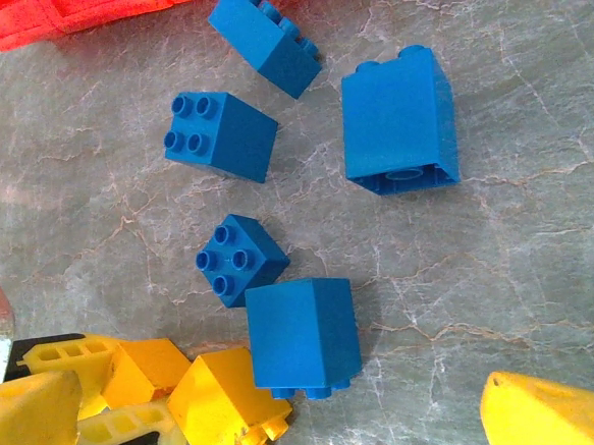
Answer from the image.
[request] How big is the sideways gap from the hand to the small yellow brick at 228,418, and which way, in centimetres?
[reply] Left by 2.1 centimetres
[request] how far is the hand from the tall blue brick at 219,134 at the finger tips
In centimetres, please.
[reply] 11.3 centimetres
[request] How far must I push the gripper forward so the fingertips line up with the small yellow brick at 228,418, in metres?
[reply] 0.043 metres
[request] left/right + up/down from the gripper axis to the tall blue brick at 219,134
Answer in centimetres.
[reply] Left by 2.7 centimetres, up by 3.9 centimetres
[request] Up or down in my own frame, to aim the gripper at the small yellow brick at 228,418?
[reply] Down
